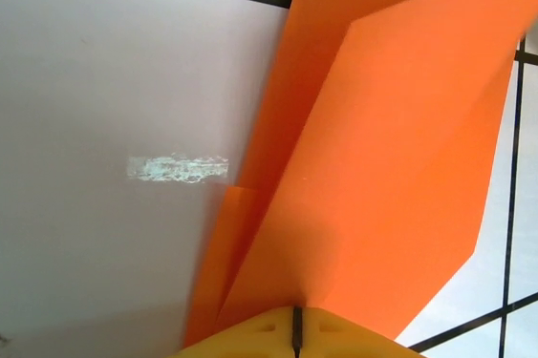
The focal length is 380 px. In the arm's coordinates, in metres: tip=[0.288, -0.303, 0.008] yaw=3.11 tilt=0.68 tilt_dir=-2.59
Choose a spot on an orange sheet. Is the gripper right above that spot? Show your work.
Orange sheet: pixel (392, 67)
Spot straight below the gripper: (291, 322)
Gap right in the picture ≈ 0.018 m
Gap up in the picture ≈ 0.063 m
Picture right, in the arm's axes = (cos(yaw), sin(yaw)) = (cos(3.11), sin(3.11)) = (-1.000, 0.032)
Picture up, in the arm's axes = (-sin(yaw), cos(yaw)) = (-0.032, -1.000)
Move = gap right × picture right + gap up × picture up = 0.018 × (-1.000, 0.032) + 0.063 × (-0.032, -1.000) = (-0.020, -0.062) m
Goal = tip + move = (0.288, -0.303) + (-0.020, -0.062) = (0.268, -0.365) m
Distance to move = √((-0.020)² + (-0.062)²) = 0.065 m
Lined up (within 0.02 m)? 0.065 ≥ 0.02, so no
